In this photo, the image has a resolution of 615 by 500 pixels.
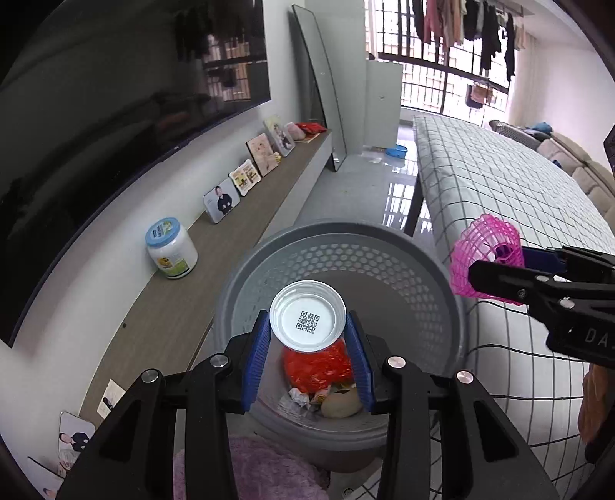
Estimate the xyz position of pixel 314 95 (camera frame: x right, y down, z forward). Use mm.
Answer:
(54, -1304, 1594)

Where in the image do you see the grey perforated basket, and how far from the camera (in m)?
(346, 246), 0.325 m

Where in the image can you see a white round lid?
[308,317]

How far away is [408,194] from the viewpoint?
166.6 cm

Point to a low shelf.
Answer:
(185, 308)

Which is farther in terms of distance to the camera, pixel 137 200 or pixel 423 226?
pixel 423 226

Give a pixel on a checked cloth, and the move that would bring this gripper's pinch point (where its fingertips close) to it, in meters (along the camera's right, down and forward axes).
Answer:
(500, 185), offset (0.400, -0.183, 0.221)

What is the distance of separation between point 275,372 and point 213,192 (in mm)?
700

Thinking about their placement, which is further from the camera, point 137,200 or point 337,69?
point 337,69

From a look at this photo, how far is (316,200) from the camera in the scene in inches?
63.15

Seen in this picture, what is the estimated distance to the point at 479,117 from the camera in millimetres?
2499

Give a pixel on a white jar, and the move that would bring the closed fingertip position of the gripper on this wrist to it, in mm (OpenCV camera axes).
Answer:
(171,250), offset (-396, -53, 478)

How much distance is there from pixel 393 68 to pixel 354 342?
7.621 feet

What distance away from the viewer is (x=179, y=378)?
0.226ft

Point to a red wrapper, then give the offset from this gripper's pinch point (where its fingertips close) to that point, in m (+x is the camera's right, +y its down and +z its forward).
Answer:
[319,365], offset (0.020, 0.140, 0.219)

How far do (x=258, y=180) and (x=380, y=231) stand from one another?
0.899 metres

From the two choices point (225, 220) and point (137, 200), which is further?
point (225, 220)

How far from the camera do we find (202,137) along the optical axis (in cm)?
79.0

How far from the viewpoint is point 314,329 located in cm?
12.5

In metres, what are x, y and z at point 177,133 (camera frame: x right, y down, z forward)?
(-0.402, -0.380, 0.574)

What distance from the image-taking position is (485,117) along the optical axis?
7.932ft

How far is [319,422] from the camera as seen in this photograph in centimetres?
30.1

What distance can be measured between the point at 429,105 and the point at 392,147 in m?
1.903
